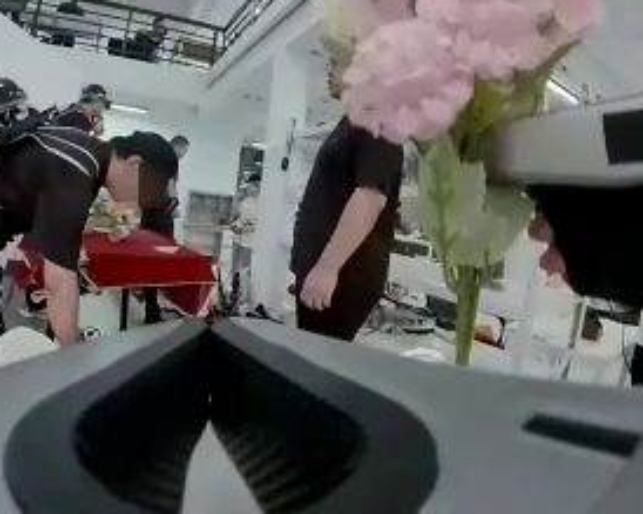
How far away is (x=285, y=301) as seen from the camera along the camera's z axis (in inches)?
118.88

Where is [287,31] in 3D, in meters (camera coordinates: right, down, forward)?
(-0.196, -1.872, 2.608)

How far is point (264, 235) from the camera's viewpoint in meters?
2.995

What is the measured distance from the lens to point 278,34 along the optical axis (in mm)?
2759

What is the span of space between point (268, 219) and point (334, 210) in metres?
1.835

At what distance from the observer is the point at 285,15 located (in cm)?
256.2

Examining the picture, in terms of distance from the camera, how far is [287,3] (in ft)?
7.838

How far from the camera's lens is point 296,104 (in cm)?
280.6

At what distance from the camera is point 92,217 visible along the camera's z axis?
4.943 ft

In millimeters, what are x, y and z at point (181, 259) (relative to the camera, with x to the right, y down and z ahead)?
(-577, 28, 1440)

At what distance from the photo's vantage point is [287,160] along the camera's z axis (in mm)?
2804

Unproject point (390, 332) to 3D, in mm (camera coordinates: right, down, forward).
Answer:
(386, 418, 2107)

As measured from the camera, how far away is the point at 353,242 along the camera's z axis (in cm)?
109.9
